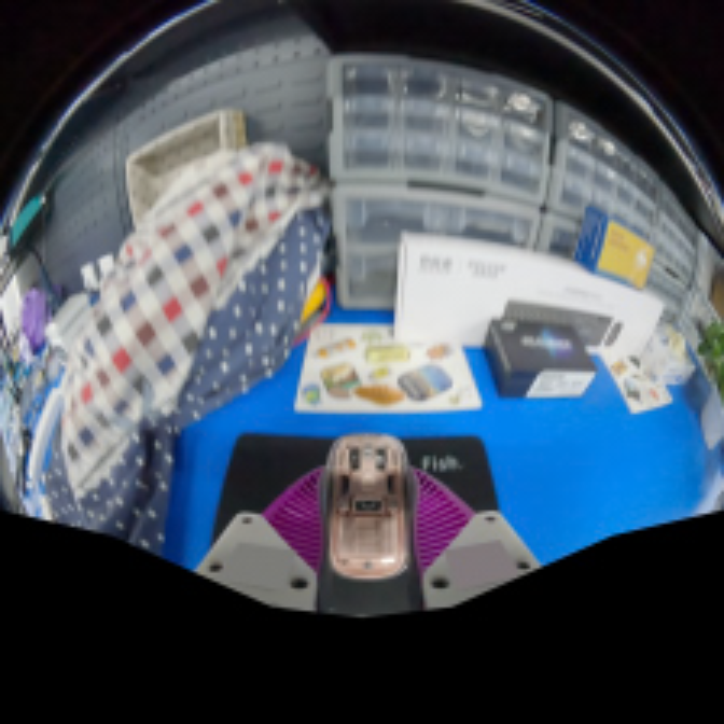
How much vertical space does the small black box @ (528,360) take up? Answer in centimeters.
Roughly 5.6 centimeters.

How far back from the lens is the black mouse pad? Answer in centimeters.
Roughly 25.1 centimeters.

